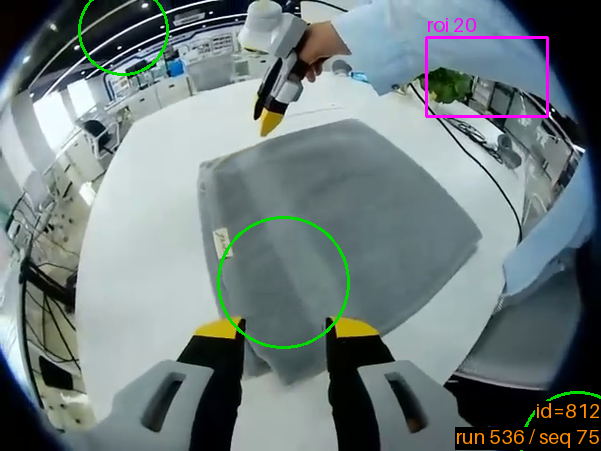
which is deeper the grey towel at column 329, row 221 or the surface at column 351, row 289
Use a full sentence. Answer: Between the surface at column 351, row 289 and the grey towel at column 329, row 221, the one that lies farther from the camera is the grey towel at column 329, row 221.
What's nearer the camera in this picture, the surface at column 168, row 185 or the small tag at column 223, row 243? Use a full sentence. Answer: Of the surface at column 168, row 185 and the small tag at column 223, row 243, the lower depth value goes to the small tag at column 223, row 243.
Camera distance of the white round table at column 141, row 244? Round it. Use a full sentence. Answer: The range from the camera to the white round table at column 141, row 244 is 22 centimeters.
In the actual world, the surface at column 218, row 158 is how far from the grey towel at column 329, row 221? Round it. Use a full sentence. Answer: As the crow flies, the surface at column 218, row 158 to the grey towel at column 329, row 221 is 24 centimeters.
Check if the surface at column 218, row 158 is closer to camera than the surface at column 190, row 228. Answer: nope
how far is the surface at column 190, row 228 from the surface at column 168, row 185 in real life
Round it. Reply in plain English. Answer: Straight-line distance, the surface at column 168, row 185 to the surface at column 190, row 228: 13 centimeters.
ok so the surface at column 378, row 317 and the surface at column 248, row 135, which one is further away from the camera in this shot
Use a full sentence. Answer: Of the surface at column 378, row 317 and the surface at column 248, row 135, the camera is farther from the surface at column 248, row 135.
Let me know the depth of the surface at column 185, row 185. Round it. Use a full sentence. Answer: The camera sees the surface at column 185, row 185 at a depth of 29 centimeters.
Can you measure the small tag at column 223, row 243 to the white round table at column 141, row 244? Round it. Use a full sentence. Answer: The actual distance between the small tag at column 223, row 243 and the white round table at column 141, row 244 is close to 14 centimeters.
